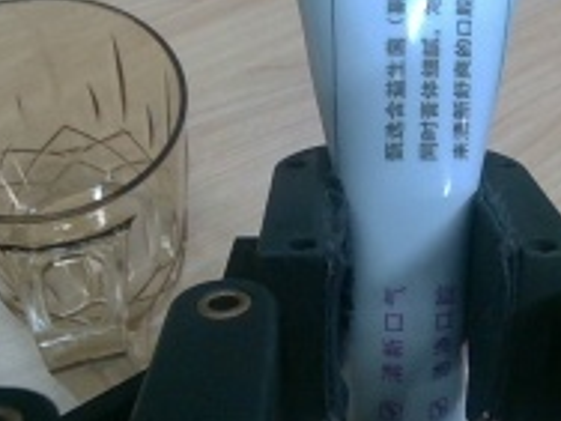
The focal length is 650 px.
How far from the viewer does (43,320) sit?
0.543 feet

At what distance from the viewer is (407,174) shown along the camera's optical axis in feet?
0.289

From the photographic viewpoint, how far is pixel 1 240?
6.62 inches

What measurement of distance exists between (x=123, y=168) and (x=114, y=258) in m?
0.101

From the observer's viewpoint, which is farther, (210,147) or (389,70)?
(210,147)

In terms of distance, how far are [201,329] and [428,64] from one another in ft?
0.144

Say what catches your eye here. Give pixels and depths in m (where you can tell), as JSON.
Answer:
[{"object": "amber glass", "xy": [40, 174]}, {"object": "white tube", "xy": [419, 49], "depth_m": 0.082}]

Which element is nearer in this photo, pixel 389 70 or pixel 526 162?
pixel 389 70

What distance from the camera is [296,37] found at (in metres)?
0.338

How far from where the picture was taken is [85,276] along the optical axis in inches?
6.82

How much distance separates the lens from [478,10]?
3.18 inches

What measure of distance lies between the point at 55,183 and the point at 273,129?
99mm

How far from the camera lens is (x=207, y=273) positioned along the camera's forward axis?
0.877ft

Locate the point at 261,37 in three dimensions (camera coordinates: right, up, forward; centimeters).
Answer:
(-1.0, 9.0, 33.6)

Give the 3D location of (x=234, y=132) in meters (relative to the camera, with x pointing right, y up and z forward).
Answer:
(-0.021, 0.036, 0.304)

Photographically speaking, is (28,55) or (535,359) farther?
(28,55)

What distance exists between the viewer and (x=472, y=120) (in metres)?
0.086

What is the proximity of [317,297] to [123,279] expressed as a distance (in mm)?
106
